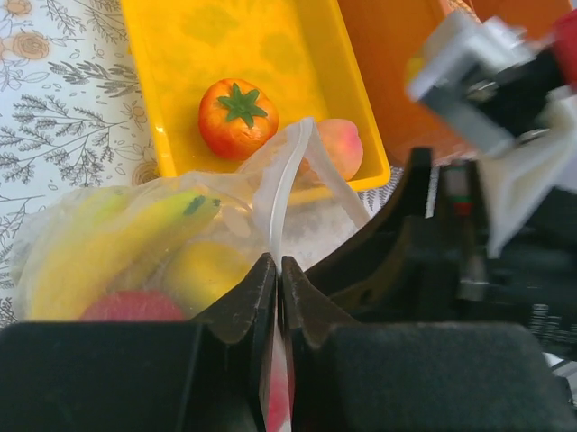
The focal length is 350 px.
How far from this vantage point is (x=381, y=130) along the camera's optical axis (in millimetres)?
448

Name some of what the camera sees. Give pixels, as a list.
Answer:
- zip-top bag (281,172)

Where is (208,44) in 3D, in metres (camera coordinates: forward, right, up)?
(0.397, -0.082, 0.198)

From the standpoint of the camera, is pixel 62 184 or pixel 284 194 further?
pixel 62 184

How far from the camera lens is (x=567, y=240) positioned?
0.123m

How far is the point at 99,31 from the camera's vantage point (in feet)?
1.139

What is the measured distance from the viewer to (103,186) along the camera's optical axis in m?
0.319

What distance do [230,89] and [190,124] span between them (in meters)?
0.066

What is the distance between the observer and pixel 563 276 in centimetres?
12.3

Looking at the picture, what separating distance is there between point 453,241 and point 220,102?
0.256 meters

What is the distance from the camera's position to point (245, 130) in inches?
12.62

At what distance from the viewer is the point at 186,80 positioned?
1.232 ft

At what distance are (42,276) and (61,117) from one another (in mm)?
151

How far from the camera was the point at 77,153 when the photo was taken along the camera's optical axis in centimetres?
31.6

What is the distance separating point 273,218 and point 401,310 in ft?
0.206

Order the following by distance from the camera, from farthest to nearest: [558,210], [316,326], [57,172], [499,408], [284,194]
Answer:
[57,172], [284,194], [558,210], [316,326], [499,408]

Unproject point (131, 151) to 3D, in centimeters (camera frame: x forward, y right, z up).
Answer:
(33.8, -14.4, 6.5)

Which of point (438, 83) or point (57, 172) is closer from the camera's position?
point (438, 83)
